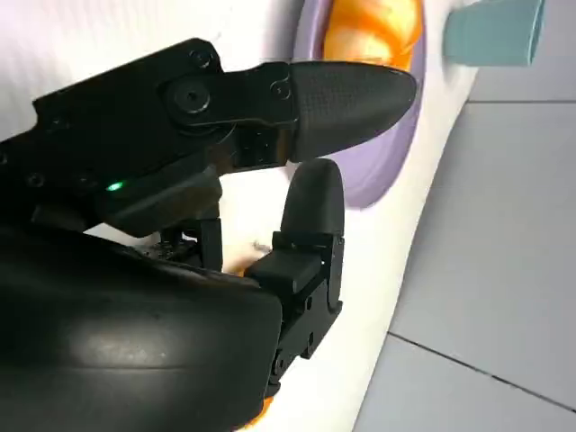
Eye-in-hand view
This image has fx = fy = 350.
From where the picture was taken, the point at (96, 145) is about 6.1 cm away.
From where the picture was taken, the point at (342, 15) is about 19.3 cm away.
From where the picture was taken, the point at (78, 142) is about 6.0 cm away.
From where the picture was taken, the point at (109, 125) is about 6.1 cm away.
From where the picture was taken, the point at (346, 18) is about 19.3 cm away.
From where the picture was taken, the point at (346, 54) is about 19.9 cm away.
